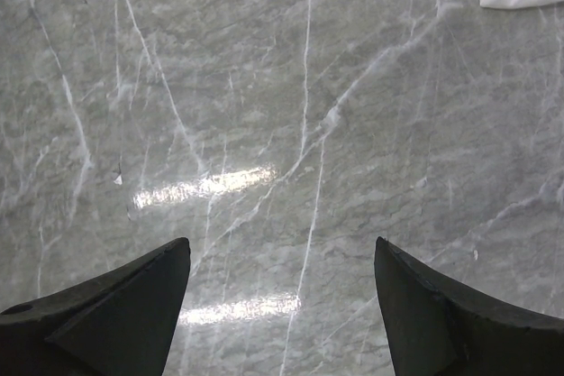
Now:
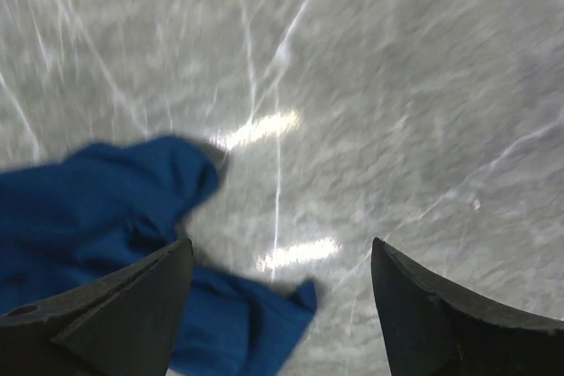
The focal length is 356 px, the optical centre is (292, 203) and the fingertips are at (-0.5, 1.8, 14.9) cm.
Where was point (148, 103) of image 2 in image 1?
[207, 138]
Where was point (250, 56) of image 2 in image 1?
[305, 114]
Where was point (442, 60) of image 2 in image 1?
[456, 139]
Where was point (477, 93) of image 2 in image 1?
[481, 167]
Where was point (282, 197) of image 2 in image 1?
[315, 232]
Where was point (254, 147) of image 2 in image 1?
[297, 187]
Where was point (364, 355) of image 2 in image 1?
out of view
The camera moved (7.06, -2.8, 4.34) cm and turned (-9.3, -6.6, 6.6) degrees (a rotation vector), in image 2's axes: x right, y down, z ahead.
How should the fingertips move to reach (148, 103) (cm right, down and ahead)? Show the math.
Match in image 1: (207, 138)
Lens distortion: small
Corrected for the turn = (207, 138) rotated by (9.3, 6.6, -6.6) degrees = (236, 86)
Disparity in x = 236 - 148 = 88 px
Pixels from centre = 236 - 292 = -56 px
Depth = (focal length · move right - pixels from centre · move ahead) / disparity = (356 · 7.06 - (-56) · 4.34) / 88 = (2513.36 - (-243.04)) / 88 = 2756.4 / 88 = 31.3 cm
Right of the camera ≈ -12.8 cm
Down from the camera ≈ -8.9 cm
Offset = (right, down, depth) - fingertips = (-12.8, -8.9, 31.3) - (-0.5, 1.8, 14.9) = (-12.3, -10.7, 16.4) cm
Would closing now pinch that exact spot? no
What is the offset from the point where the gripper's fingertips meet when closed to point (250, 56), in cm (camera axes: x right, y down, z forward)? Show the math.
Match in image 1: (305, 114)
Lens distortion: small
Corrected for the turn = (305, 114) rotated by (9.3, 6.6, -6.6) degrees = (334, 45)
Disparity in x = 334 - 250 = 84 px
Pixels from centre = 334 - 292 = 42 px
Depth = (focal length · move right - pixels from centre · move ahead) / disparity = (356 · 7.06 - 42 · 4.34) / 84 = (2513.36 - 182.28) / 84 = 2331.08 / 84 = 27.8 cm
Right of the camera ≈ -3.3 cm
Down from the camera ≈ -11.6 cm
Offset = (right, down, depth) - fingertips = (-3.3, -11.6, 27.8) - (-0.5, 1.8, 14.9) = (-2.8, -13.4, 12.9) cm
Would closing now pinch that exact spot? no
